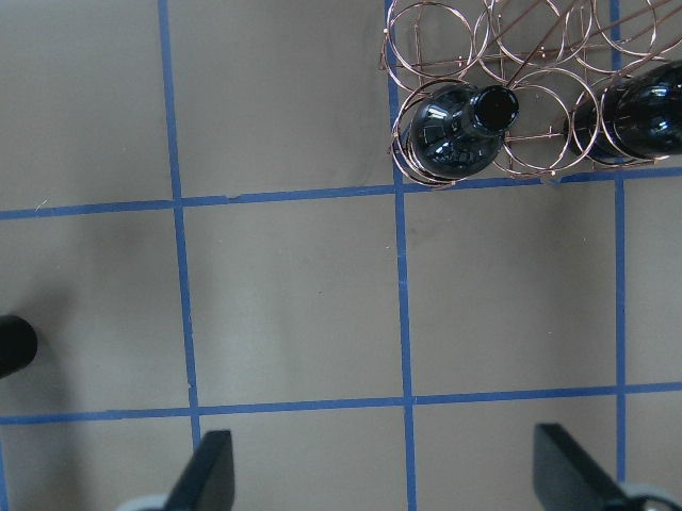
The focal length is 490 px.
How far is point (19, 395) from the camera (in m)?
0.570
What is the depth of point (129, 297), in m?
0.556
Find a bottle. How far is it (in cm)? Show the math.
Pixel: (455, 132)
Opposite edges: (420, 106), (500, 147)
Apparent size = √((500 - 420)² + (147 - 106)²) = 90 px
Physical size ≈ 6.9 cm
Depth = focal length · physical size / apparent size = 490 · 6.9 / 90 = 37.6 cm
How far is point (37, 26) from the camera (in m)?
0.532
